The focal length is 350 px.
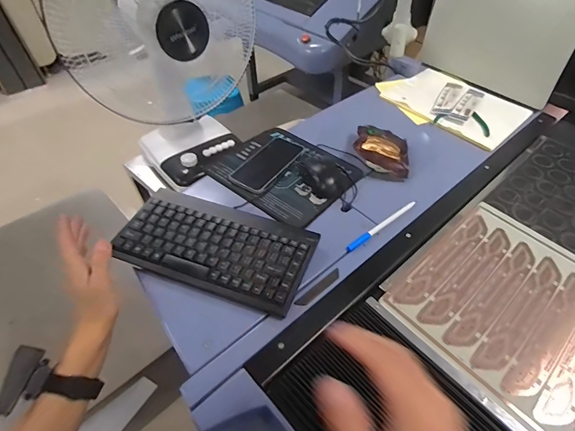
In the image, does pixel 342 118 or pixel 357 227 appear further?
pixel 342 118

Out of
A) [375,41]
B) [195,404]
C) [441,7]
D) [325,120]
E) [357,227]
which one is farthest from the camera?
[375,41]

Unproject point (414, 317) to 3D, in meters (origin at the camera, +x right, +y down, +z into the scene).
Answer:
(0.179, 0.143, 0.479)

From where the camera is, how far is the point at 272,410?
407mm

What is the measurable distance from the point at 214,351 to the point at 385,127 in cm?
60.1

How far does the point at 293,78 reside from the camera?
2374 mm

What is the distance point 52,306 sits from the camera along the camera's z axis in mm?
844

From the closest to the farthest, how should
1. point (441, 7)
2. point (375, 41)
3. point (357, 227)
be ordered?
point (357, 227) → point (441, 7) → point (375, 41)

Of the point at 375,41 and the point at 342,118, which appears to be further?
the point at 375,41

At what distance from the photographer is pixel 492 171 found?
0.678 metres

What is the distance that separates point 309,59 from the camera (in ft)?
5.062

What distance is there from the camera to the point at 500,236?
0.566m

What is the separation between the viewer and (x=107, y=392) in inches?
27.41

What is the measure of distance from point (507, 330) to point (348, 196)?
0.325 meters

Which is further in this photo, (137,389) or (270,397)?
(137,389)

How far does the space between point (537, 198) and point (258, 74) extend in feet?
7.015

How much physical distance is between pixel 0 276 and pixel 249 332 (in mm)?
691

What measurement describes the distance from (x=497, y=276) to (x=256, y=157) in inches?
18.94

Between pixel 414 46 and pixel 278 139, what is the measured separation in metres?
0.747

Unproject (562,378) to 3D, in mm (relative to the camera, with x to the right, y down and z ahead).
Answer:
(348, 206, 413)

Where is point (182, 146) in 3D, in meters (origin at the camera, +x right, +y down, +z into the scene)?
(-0.324, -0.217, 1.142)

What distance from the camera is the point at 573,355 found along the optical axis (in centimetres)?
42.9

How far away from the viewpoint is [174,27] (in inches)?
31.68
